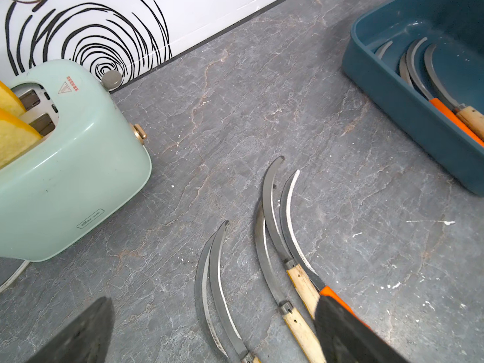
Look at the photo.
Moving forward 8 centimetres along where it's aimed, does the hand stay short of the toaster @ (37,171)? yes
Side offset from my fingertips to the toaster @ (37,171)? left: 17.1 centimetres
